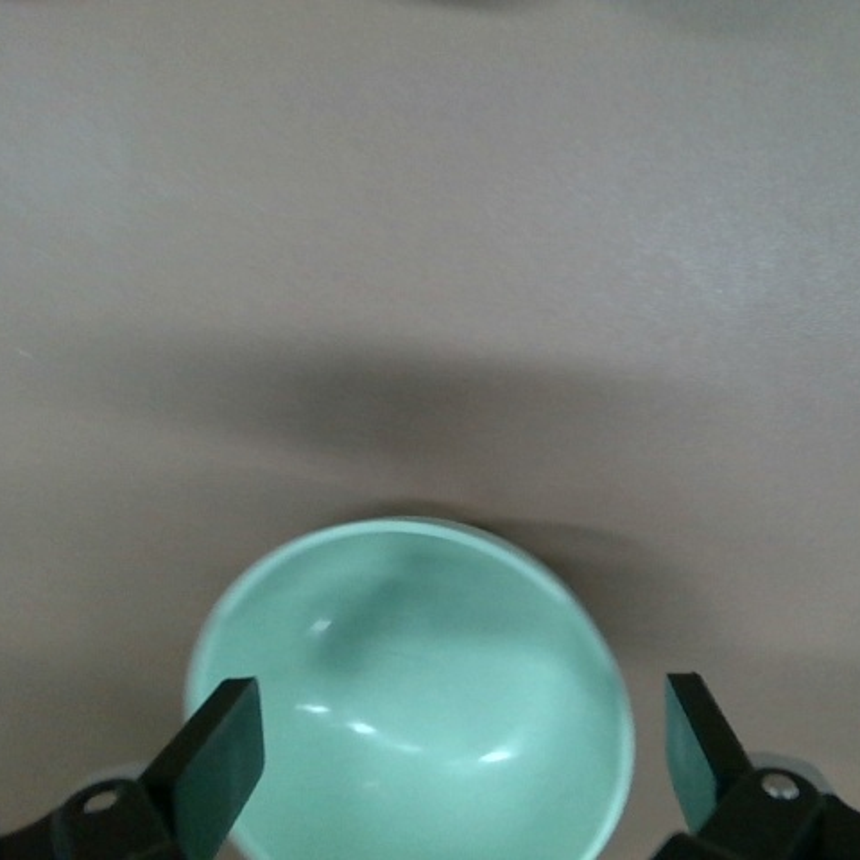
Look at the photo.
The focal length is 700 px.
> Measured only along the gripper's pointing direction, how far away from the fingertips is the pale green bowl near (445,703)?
Approx. 81 mm.
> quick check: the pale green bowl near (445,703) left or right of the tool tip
Left.
